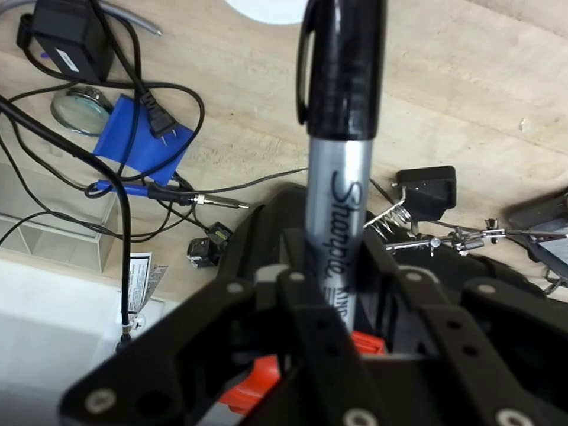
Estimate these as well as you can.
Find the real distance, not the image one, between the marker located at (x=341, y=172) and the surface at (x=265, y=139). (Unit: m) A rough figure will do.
0.29

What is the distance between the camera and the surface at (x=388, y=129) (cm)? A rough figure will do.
40

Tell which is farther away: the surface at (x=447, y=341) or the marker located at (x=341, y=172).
marker located at (x=341, y=172)

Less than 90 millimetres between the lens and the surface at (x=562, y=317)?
no

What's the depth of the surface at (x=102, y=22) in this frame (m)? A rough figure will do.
0.32

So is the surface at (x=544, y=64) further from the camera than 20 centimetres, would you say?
yes

